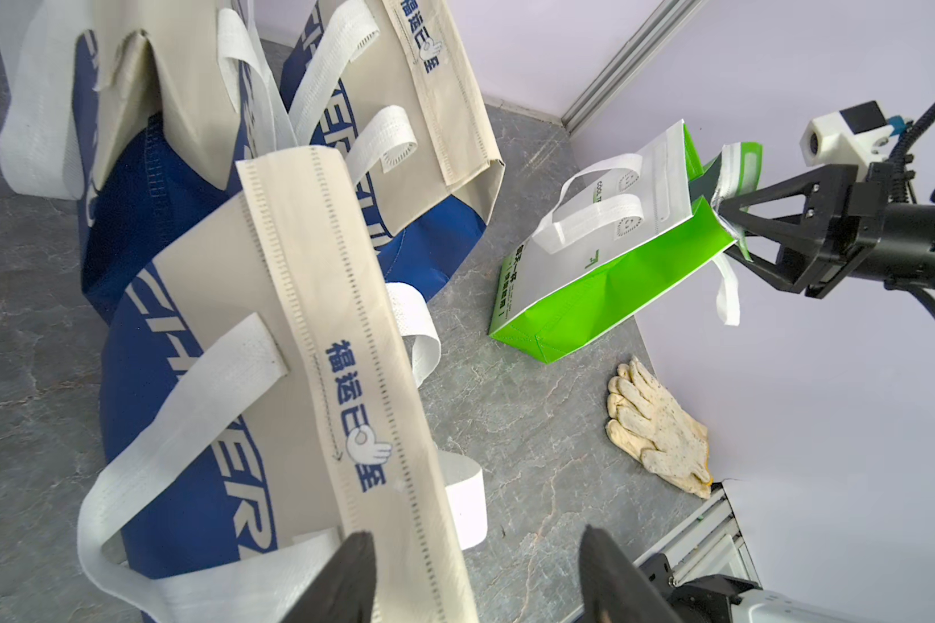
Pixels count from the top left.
Give the horizontal offset in the image from the fingertips to the bag at (638, 231). Measure in mm.
Answer:
right by 143
quick one: wrist camera frame, up or down for the fingers to point at the bag at (638, 231)
Answer:
up
How far does the hand have to reach forward to get level with the bag at (638, 231), in mm? Just the number.
Answer:
266
